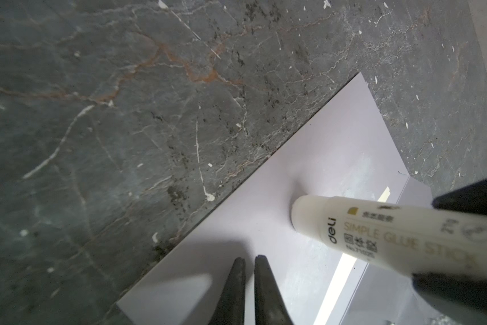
**Turned a quarter turn counterclockwise, would the pale lavender-grey envelope at (272, 225) sit above the white glue stick at (390, 233) in the picture?
[A] no
[B] yes**
A

**With view-space z negative in front of the camera, would the white glue stick at (390, 233) or the pale lavender-grey envelope at (272, 225) have a z of greater magnitude? Select the pale lavender-grey envelope at (272, 225) or the white glue stick at (390, 233).
[A] the pale lavender-grey envelope
[B] the white glue stick**
A

